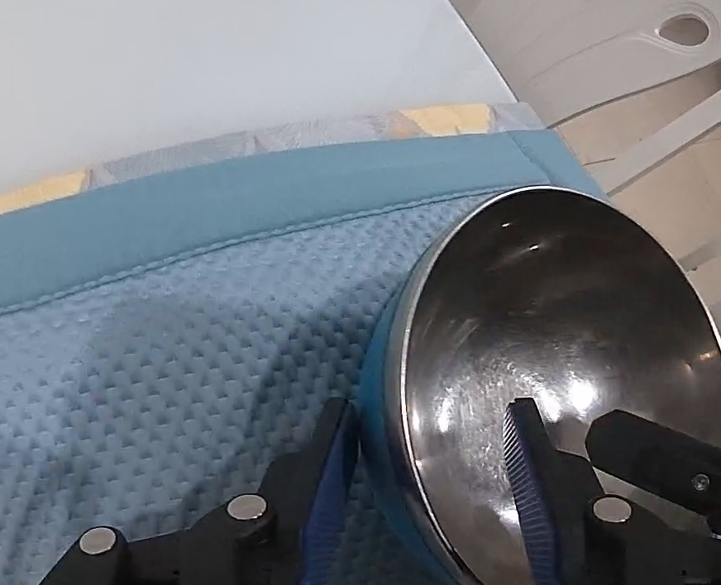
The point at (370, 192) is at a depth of 186 millimeters.
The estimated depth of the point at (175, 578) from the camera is 68 millimeters.
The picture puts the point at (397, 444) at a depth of 96 millimeters.
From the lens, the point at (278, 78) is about 205 millimeters away.
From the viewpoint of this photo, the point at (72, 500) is 117 millimeters away.
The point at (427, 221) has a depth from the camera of 189 millimeters.
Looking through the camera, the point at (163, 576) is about 68 millimeters away.
